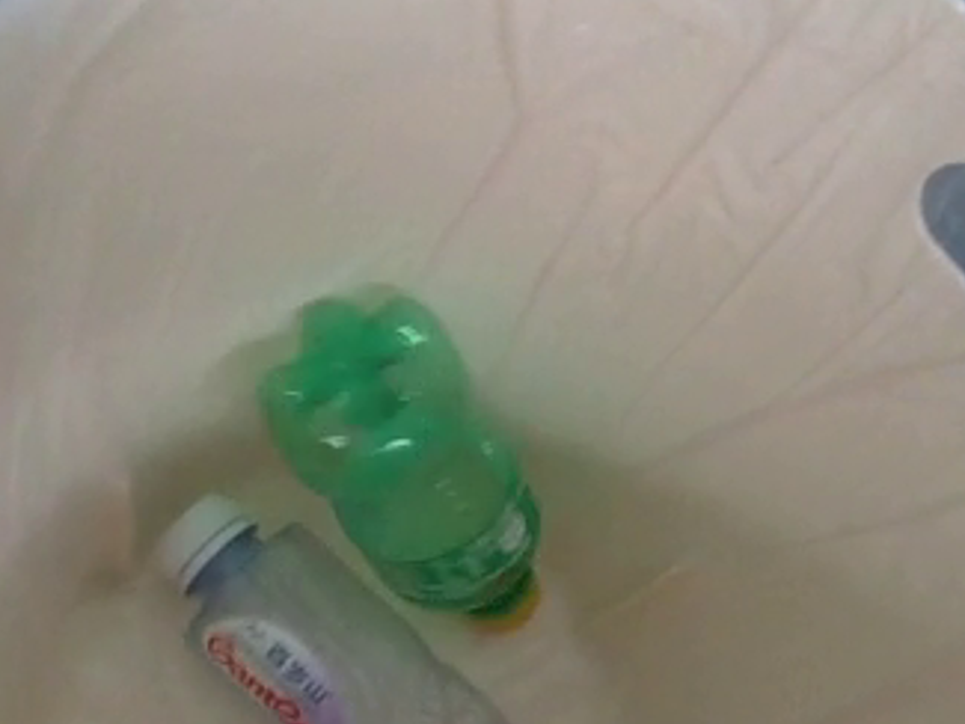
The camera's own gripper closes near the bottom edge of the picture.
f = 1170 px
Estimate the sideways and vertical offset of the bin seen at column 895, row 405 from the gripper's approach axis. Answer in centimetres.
Right 9.5 centimeters; down 10.0 centimeters.
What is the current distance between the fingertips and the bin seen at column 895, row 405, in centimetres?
24.4 centimeters.
